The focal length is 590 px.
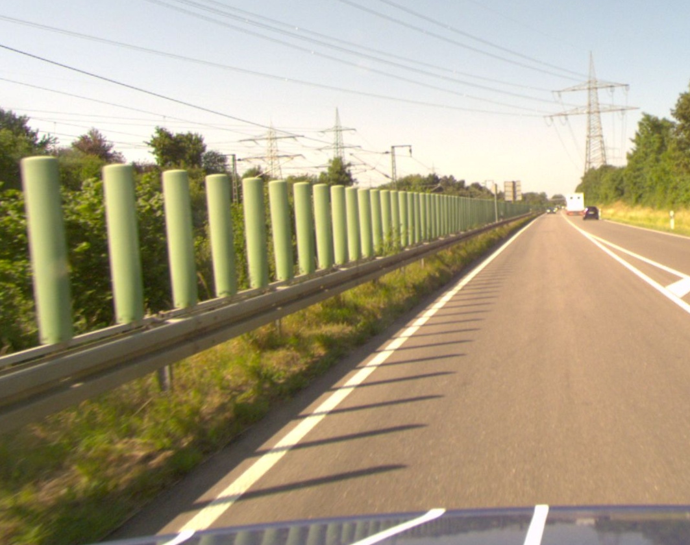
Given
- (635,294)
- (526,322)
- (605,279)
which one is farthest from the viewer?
(605,279)

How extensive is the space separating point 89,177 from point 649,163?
1863 inches

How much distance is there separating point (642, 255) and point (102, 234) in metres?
15.7

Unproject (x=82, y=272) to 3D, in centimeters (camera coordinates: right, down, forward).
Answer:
(-302, -5, 895)

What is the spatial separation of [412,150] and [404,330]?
40.8 metres

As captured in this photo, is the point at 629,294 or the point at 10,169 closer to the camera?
the point at 629,294

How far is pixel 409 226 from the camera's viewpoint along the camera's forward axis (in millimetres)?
13847

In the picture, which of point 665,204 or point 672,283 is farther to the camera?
point 665,204

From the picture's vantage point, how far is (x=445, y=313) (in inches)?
377

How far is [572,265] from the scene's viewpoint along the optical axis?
1520 centimetres

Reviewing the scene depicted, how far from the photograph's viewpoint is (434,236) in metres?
16.3

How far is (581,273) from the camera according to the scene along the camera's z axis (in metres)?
13.3

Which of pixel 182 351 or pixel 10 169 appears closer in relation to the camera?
pixel 182 351

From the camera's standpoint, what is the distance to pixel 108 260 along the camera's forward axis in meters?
5.19

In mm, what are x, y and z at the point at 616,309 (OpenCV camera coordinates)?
(4182, 645, 8517)

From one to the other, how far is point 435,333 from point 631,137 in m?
63.2

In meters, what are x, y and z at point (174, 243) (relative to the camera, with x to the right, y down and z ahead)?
(-1.31, -0.27, 5.79)

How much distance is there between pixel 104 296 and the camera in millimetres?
5216

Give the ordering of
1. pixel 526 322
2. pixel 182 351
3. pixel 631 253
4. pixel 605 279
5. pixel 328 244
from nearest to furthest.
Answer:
1. pixel 182 351
2. pixel 526 322
3. pixel 328 244
4. pixel 605 279
5. pixel 631 253

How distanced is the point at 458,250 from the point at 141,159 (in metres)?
51.6

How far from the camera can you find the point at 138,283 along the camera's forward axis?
909 centimetres

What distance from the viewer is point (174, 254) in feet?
19.1

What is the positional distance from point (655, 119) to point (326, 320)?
57170 millimetres
